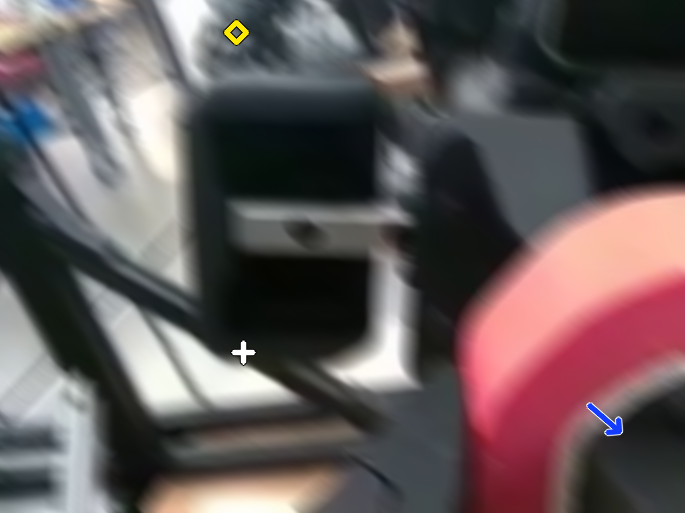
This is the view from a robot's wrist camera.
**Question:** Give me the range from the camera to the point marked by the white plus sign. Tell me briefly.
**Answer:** About 18 cm.

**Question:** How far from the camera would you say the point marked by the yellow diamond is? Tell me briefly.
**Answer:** Roughly 185 cm.

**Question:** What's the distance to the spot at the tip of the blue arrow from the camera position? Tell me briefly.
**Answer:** Estimated at 8 cm.

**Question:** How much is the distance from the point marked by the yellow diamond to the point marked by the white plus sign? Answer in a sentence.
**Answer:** That's roughly 177 cm.

